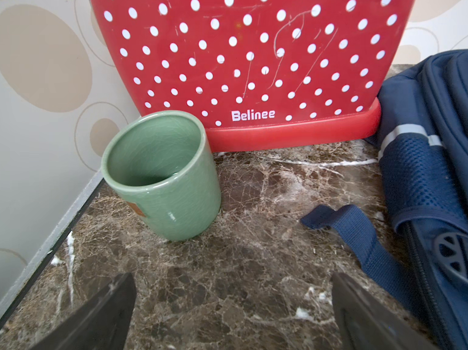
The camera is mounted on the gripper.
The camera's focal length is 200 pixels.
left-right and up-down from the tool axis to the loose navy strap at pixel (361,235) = right: 4.0 inches / down: 1.1 inches
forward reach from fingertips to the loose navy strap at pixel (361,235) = 2.2 inches
